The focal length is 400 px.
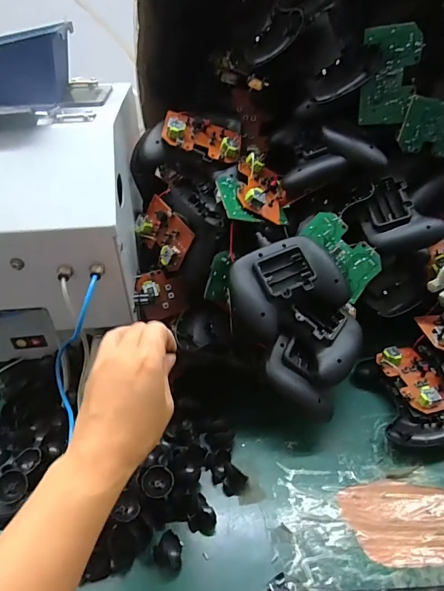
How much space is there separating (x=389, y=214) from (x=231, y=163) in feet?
0.631

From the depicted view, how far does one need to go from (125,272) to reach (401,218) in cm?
31.2

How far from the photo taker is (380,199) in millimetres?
474

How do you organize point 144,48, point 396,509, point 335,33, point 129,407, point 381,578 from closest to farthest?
point 129,407, point 381,578, point 396,509, point 335,33, point 144,48

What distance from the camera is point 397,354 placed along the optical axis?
0.478 meters

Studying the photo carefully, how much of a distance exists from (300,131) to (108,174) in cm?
26.0

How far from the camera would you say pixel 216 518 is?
0.364m

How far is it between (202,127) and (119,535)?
427mm

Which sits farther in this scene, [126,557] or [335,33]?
[335,33]

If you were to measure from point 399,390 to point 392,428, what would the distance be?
0.179 feet

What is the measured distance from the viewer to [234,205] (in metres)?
0.424

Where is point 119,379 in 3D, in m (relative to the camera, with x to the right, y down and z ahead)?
(-0.071, 0.058, 0.279)

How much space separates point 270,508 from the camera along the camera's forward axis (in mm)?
370

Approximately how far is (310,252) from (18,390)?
35.9 centimetres

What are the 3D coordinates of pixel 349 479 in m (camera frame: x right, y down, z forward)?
(0.124, 0.180, 0.392)

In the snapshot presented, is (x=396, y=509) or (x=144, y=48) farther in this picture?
(x=144, y=48)

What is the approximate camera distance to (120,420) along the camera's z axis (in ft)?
0.870

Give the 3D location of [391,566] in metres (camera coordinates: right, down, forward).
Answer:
(0.140, 0.224, 0.331)

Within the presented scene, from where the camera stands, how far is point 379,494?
38.2cm

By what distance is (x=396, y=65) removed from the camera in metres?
0.415

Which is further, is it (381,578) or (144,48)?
(144,48)

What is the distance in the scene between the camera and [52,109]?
398 millimetres

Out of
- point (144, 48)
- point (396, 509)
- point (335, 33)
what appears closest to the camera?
point (396, 509)
